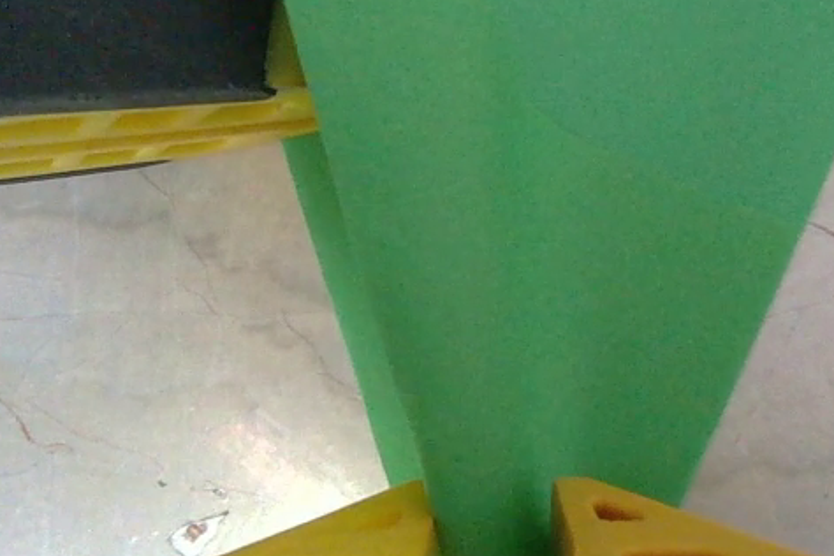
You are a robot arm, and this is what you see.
Prompt: Does the ray from the fingers go within 0.03 m of the green paper near (590, 51)?
Response: Nope.

Prompt: Range to the green paper near (590, 51)? Answer in metres. Tell me briefly.
Response: Close to 0.097 m.

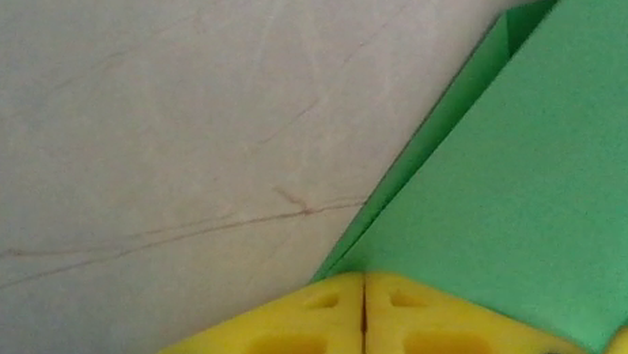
Prompt: Range to the green paper near (575, 202)? Answer in metres. Tell me briefly.
Response: Close to 0.104 m.

